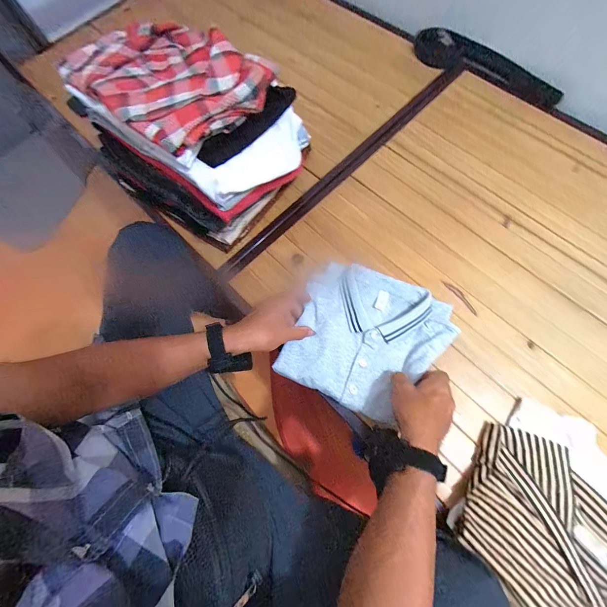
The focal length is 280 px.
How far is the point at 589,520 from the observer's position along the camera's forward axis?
362mm

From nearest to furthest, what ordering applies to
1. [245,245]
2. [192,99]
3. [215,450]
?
[192,99] < [215,450] < [245,245]

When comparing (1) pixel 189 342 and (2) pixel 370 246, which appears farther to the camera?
(2) pixel 370 246

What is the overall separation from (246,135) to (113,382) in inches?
16.05

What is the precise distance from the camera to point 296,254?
54.8 cm

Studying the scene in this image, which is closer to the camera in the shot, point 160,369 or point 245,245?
point 160,369

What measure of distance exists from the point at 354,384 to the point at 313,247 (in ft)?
0.926

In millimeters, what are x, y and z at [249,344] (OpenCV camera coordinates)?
(-77, 59, 400)

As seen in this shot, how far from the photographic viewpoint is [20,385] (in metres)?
0.305

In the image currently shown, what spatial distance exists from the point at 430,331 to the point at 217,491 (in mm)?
403

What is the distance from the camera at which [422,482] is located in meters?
0.304

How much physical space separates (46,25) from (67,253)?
814 millimetres

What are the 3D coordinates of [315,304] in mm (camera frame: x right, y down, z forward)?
(21, 1, 494)

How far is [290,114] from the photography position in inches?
17.97

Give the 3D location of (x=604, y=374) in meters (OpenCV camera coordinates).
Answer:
(0.508, 0.119, 0.470)

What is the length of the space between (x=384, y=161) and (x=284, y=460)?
0.674 meters

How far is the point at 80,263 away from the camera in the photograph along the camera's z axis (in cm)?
130.1

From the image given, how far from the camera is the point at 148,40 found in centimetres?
42.2

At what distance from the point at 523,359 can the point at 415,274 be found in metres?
0.238

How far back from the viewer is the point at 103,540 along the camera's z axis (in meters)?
0.232

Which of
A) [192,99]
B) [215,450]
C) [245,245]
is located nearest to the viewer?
[192,99]

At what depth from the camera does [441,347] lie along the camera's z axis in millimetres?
463

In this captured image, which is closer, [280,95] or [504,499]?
[504,499]
